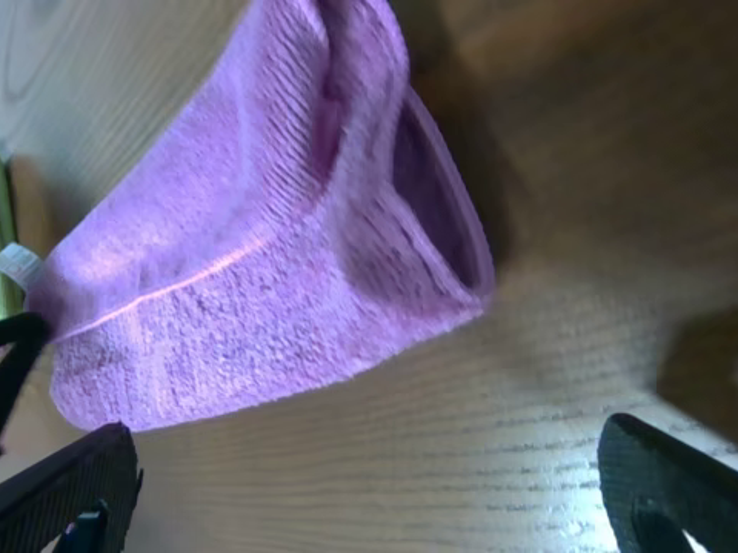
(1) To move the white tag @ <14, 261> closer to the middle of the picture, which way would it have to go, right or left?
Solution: Right.
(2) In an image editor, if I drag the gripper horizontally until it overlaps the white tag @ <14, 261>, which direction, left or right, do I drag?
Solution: Left.
